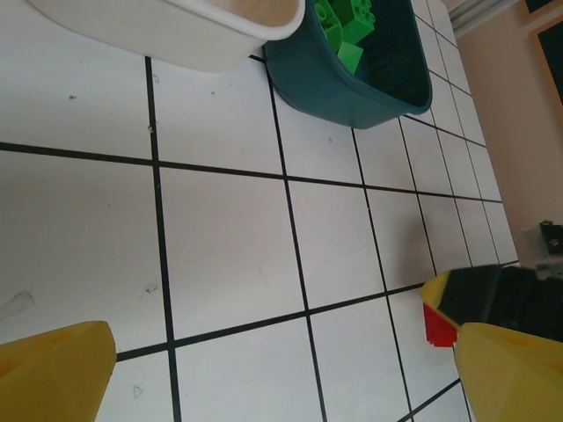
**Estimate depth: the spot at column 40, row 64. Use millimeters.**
The distance between the lens and the spot at column 40, row 64 is 172 millimeters.

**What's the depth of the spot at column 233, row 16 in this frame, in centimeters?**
The distance from the camera to the spot at column 233, row 16 is 17.7 centimeters.

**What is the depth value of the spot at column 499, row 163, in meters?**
The spot at column 499, row 163 is at a depth of 0.636 meters.

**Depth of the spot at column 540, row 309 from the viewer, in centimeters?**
Seen from the camera, the spot at column 540, row 309 lies at a depth of 24.3 centimeters.

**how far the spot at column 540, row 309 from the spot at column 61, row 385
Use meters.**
The distance from the spot at column 540, row 309 to the spot at column 61, row 385 is 0.288 meters.

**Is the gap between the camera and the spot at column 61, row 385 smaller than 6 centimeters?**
no

